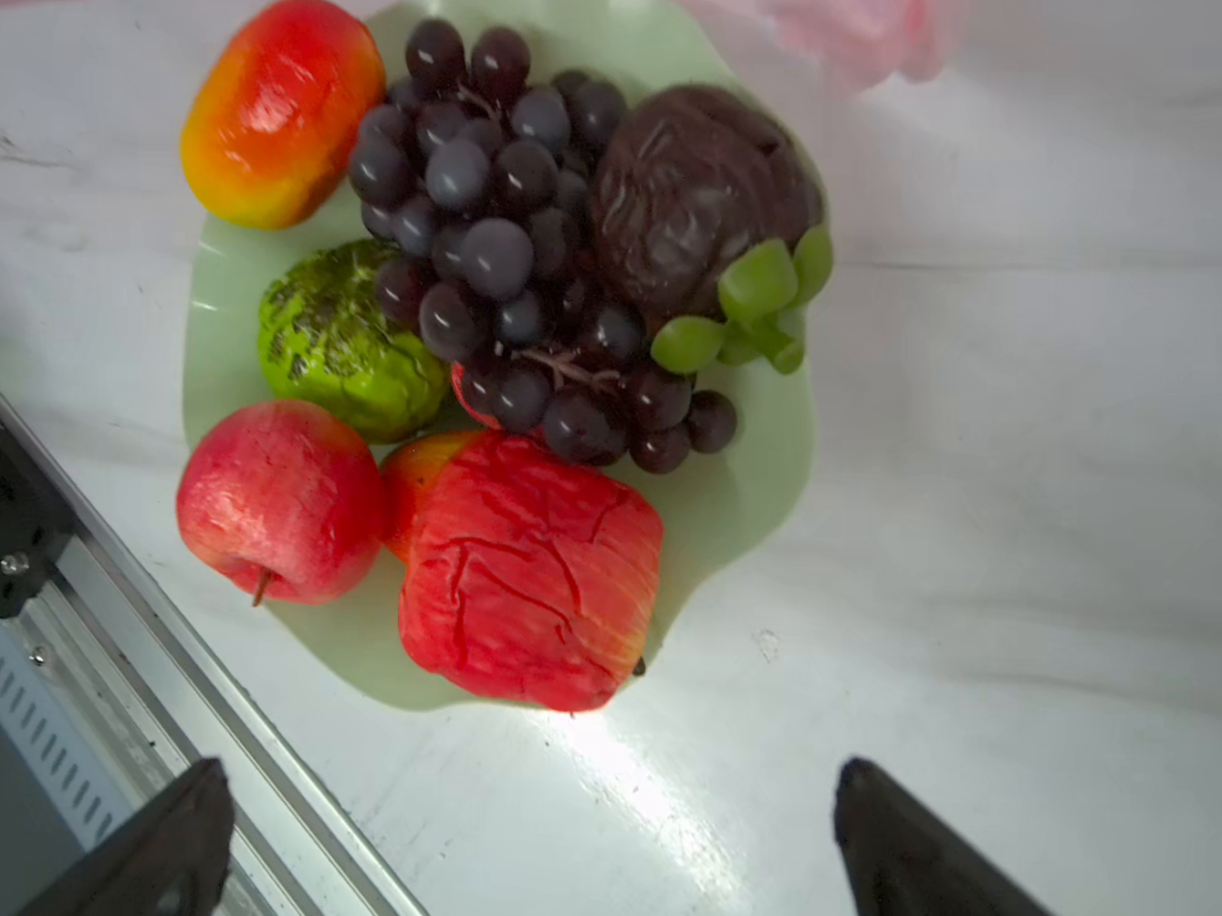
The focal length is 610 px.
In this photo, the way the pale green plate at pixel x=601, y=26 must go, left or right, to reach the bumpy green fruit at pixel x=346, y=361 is left.
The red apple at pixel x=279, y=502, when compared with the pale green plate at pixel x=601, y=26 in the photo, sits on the left.
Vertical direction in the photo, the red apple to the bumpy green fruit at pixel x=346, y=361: up.
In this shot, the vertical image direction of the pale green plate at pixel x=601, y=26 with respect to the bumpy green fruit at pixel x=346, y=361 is up.
